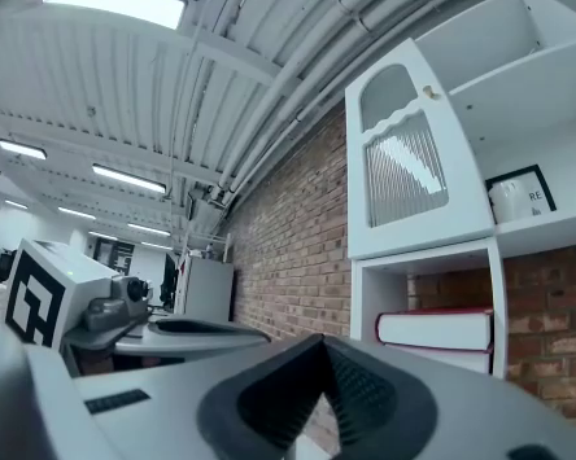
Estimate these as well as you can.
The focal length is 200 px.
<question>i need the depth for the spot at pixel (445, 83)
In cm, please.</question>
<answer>about 36.7 cm</answer>
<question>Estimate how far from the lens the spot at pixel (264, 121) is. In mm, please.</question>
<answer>about 1912 mm</answer>
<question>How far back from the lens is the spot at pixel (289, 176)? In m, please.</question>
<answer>about 1.631 m</answer>
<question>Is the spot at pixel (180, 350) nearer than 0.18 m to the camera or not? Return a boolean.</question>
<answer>true</answer>
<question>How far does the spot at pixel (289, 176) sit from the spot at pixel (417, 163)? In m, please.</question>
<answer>about 1.365 m</answer>
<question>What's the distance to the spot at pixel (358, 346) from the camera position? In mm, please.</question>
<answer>about 88 mm</answer>
